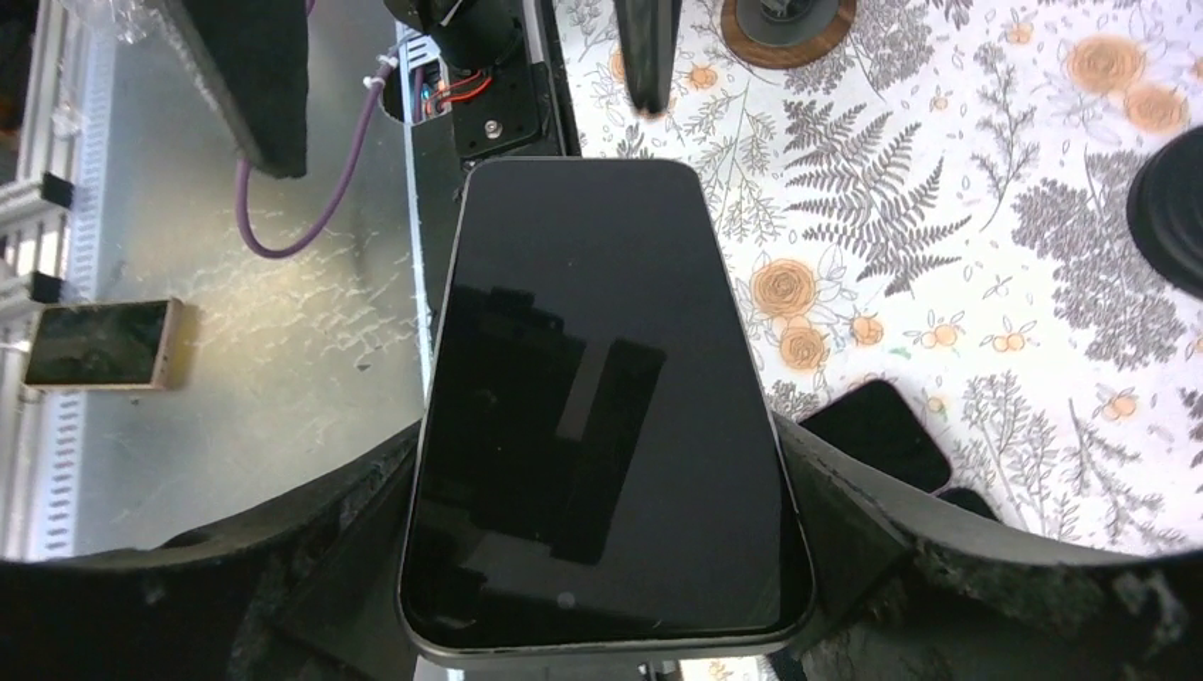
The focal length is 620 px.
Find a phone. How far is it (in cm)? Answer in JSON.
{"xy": [607, 538], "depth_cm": 10.5}
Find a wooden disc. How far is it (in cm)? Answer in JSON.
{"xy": [771, 57], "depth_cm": 43.3}
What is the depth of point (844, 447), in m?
0.355
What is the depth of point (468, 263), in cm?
15.0
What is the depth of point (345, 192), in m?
0.515
